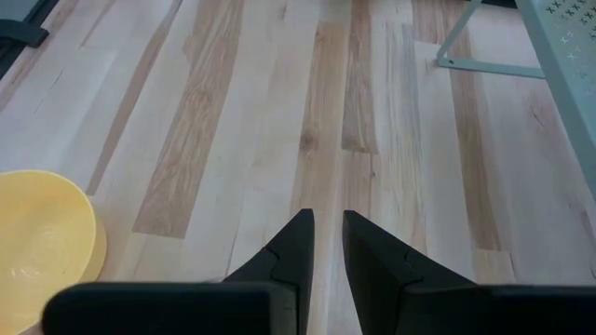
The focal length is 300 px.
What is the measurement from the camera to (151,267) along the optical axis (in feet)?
0.828

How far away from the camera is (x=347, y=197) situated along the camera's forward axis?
296 millimetres

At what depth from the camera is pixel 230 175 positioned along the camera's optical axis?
29.5cm

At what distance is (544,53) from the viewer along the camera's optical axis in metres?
0.217

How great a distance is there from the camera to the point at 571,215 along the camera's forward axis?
0.310 meters

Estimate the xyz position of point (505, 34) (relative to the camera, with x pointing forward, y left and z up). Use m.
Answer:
(0.424, -0.289, 0.192)

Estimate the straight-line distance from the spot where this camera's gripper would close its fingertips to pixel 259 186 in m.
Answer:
0.191

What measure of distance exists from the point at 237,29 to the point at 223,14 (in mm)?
33

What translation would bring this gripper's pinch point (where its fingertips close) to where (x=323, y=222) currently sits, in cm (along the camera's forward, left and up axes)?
(17.4, -1.0, -3.1)

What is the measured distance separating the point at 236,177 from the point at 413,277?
25.0 cm

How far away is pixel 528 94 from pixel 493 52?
2.95 inches

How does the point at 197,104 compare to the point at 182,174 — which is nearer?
the point at 182,174

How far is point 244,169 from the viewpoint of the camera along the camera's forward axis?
11.75 inches

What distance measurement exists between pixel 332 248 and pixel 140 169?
19.7 cm

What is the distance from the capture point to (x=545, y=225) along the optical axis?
303 mm

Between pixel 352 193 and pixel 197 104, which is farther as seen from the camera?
pixel 197 104

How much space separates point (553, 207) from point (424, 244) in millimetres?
154

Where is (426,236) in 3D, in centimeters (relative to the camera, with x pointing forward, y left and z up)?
(28.6, -11.8, -6.4)

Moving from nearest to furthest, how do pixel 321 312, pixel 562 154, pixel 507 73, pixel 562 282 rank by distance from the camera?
pixel 321 312
pixel 562 282
pixel 562 154
pixel 507 73

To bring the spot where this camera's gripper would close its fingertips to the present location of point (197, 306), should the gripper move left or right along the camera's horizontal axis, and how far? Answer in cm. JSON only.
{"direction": "left", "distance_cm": 2.3}

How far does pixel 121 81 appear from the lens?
0.330 m

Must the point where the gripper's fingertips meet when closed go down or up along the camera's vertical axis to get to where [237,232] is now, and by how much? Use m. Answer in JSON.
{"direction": "down", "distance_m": 0.038}

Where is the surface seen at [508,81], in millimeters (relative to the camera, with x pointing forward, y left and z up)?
(385, -267, 114)

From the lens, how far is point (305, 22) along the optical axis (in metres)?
0.397

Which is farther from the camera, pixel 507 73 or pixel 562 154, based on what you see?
pixel 507 73

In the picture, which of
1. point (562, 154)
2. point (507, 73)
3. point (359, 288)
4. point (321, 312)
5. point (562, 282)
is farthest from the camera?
point (507, 73)

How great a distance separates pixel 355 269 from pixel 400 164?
24.9 cm
